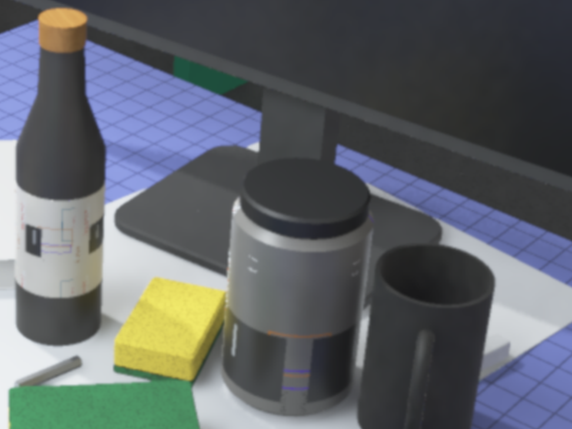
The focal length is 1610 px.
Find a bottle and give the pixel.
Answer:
[59,195]

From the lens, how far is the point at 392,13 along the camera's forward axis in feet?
3.678

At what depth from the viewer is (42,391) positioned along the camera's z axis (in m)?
0.996

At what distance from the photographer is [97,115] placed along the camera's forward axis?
1410 mm

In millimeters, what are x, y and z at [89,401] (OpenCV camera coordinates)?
(-121, 115, 991)

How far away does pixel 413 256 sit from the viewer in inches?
40.85

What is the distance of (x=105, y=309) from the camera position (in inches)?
45.11

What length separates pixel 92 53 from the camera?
1519 mm

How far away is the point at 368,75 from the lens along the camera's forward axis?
3.781 ft

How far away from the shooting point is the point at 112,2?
49.40 inches
